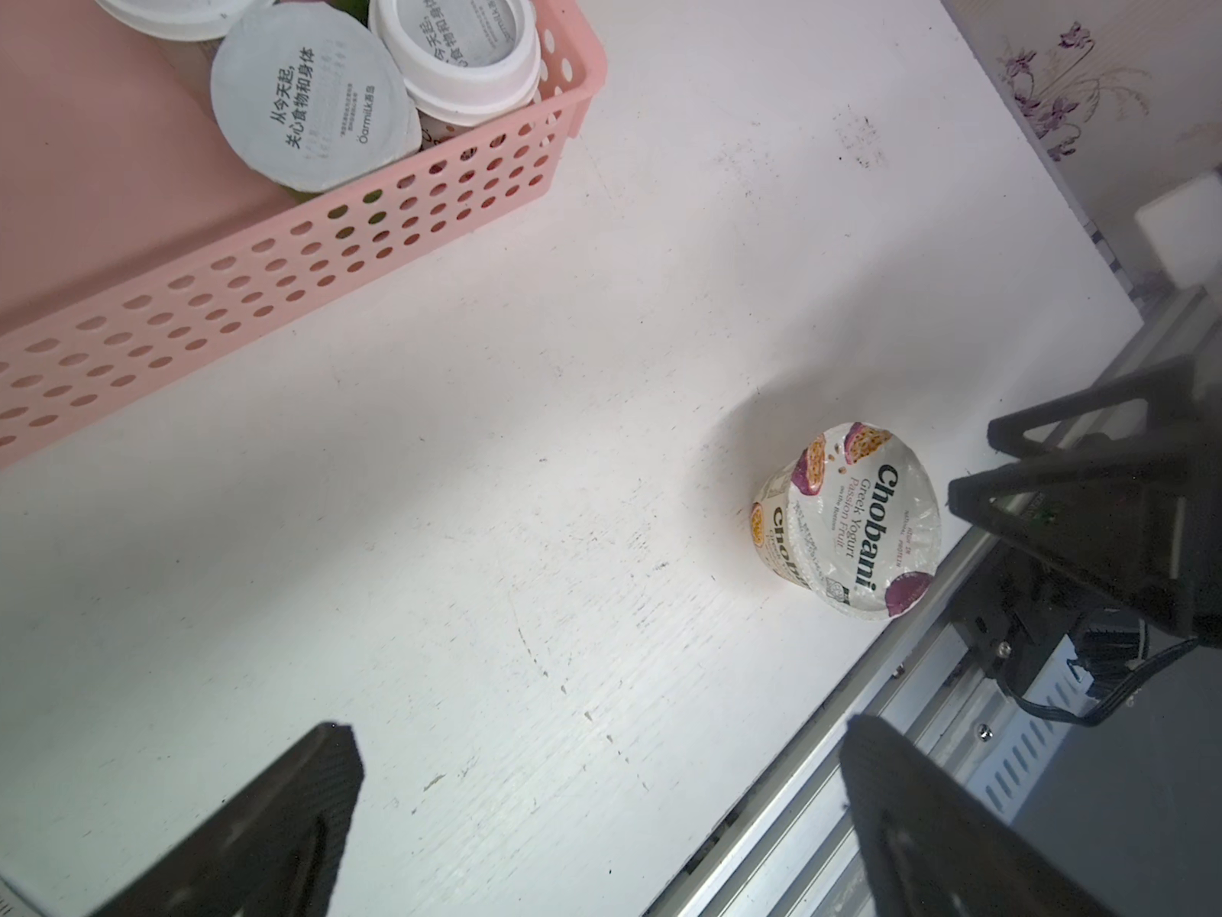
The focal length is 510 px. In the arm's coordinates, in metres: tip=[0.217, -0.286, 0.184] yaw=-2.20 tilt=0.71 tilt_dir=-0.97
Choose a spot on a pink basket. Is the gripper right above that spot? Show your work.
Pink basket: at (198, 301)
Going straight down, the gripper lands at: (508, 625)
Error right in the picture ≈ -0.127 m
Error up in the picture ≈ 0.122 m
Picture right, in the arm's axes = (cos(yaw), sin(yaw)) = (cos(-2.20), sin(-2.20)) = (-0.589, -0.808)
Picture up, in the arm's axes = (-sin(yaw), cos(yaw)) = (0.808, -0.589)
Move = error right × picture right + error up × picture up = -0.127 × (-0.589, -0.808) + 0.122 × (0.808, -0.589) = (0.173, 0.031) m
New position = tip + move = (0.217, -0.286) + (0.173, 0.031) = (0.390, -0.255) m
Length of the move = √(0.173² + 0.031²) = 0.176 m
Lined up (within 0.02 m)? 0.176 ≥ 0.02, so no
